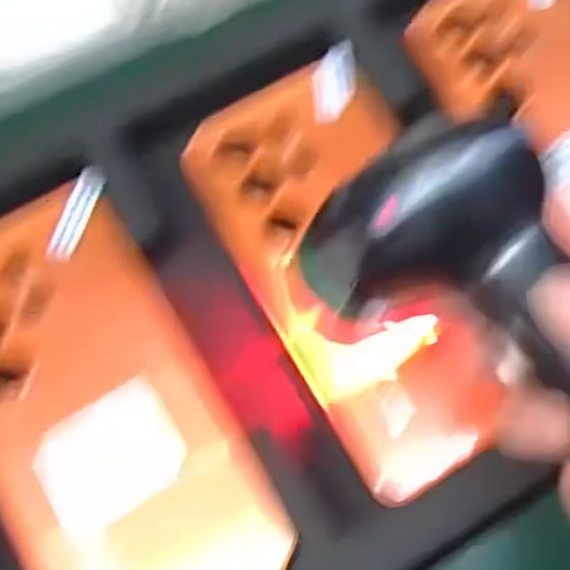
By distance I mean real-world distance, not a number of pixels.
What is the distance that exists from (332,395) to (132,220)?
0.10 m

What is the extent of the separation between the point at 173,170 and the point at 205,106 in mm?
37

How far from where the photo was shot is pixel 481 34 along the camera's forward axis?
1.141 feet

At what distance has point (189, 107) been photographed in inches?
14.09

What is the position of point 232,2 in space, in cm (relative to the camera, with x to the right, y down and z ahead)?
(-2.5, -14.4, 42.2)

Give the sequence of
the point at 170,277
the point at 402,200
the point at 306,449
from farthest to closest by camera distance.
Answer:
1. the point at 170,277
2. the point at 306,449
3. the point at 402,200

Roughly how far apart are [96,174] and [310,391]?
0.12 meters

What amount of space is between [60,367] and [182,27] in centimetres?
18.8

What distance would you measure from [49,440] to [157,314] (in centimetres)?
5.7

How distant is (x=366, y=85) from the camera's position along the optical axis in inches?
13.76

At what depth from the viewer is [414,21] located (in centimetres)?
35.2

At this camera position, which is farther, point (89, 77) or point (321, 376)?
point (89, 77)

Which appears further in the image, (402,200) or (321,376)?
(321,376)

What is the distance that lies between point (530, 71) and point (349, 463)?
17.8 centimetres

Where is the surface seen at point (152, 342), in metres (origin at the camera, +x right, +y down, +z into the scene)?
(-0.048, 0.021, 0.328)

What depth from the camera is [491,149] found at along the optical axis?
21.7 cm

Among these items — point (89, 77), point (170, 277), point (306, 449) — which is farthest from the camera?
point (89, 77)

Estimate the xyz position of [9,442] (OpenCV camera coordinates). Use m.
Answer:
(-0.097, 0.056, 0.325)

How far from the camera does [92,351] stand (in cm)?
33.1

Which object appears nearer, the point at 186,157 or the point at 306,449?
the point at 306,449

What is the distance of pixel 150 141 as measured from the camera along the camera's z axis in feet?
1.12

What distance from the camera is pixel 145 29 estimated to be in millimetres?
420

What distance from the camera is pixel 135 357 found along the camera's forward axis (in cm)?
32.7
